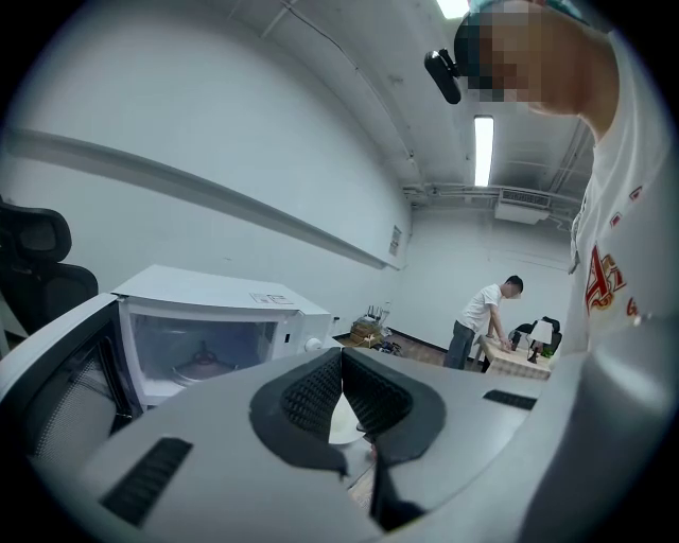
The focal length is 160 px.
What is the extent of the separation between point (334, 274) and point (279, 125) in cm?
174.5

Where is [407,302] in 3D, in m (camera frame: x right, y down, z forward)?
(1.520, 0.724, 3.360)

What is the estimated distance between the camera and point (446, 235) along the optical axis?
3.052 m

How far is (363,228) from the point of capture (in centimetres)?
216.5

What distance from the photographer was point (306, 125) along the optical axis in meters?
1.208

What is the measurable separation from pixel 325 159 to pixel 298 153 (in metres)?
0.327

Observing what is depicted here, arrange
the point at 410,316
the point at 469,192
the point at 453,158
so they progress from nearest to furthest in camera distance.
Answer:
the point at 453,158, the point at 469,192, the point at 410,316

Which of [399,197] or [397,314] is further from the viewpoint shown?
[397,314]

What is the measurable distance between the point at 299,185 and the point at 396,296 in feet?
10.153

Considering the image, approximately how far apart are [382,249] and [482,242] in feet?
7.126

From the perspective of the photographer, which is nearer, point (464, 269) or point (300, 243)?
point (300, 243)

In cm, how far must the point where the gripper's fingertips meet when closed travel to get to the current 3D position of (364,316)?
287.7

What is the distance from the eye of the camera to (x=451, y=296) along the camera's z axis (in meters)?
2.851

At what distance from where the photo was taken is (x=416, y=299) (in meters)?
3.264

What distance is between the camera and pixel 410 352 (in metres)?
2.570

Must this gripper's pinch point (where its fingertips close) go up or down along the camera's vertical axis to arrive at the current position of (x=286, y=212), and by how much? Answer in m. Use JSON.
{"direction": "up", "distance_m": 0.551}

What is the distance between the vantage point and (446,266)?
9.797ft

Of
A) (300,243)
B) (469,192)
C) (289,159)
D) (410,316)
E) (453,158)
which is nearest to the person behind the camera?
(289,159)

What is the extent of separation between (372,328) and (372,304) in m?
0.584

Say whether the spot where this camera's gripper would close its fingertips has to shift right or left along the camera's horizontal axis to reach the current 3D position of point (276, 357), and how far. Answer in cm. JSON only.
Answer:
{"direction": "left", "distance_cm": 15.4}

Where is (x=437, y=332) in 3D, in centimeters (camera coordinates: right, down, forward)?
(203.4, 129.3, 289.7)

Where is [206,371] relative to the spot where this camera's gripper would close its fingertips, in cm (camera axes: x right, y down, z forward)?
(-32.9, 19.2, 17.1)

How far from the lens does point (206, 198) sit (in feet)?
3.041

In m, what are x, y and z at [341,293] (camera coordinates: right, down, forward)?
(0.024, 0.334, 2.297)

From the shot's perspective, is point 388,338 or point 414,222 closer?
point 388,338

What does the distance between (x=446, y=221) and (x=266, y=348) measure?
393.8 centimetres

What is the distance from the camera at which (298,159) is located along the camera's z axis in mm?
1257
